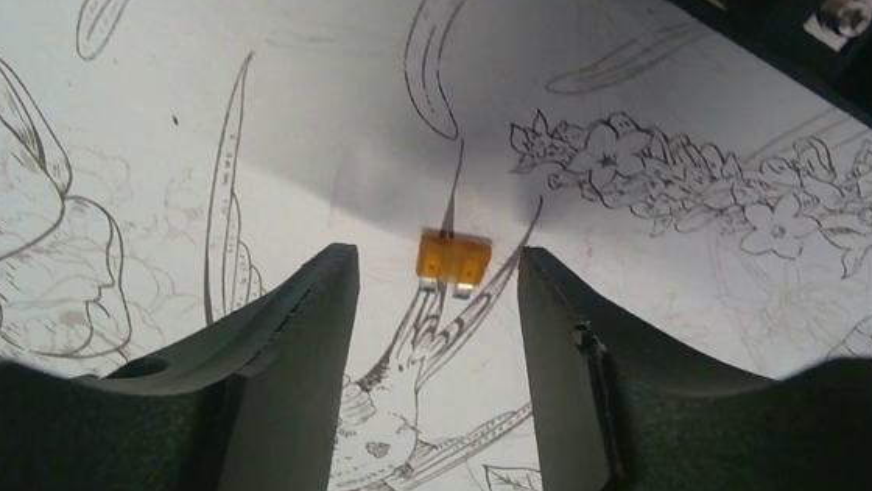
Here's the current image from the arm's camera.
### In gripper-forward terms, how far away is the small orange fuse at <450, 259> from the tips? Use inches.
0.4

